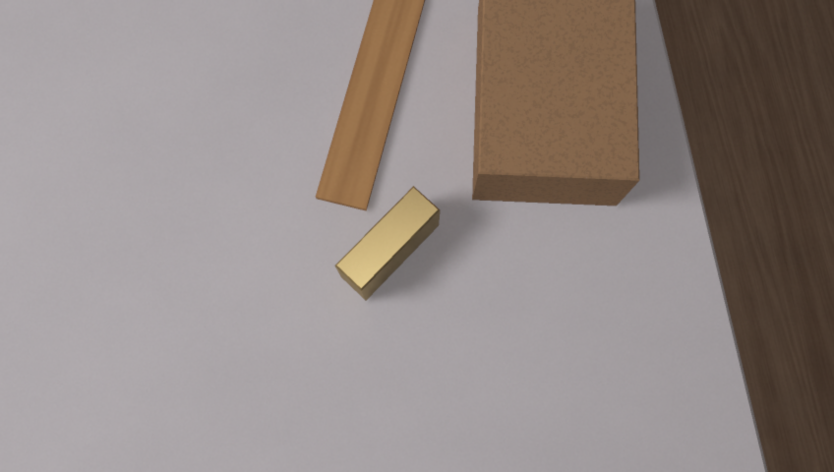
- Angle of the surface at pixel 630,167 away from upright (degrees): 90°
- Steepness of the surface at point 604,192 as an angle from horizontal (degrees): 90°
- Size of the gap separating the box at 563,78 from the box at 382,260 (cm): 2.1cm
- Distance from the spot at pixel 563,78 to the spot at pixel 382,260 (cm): 11.5cm
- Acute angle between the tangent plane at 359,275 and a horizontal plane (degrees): 0°
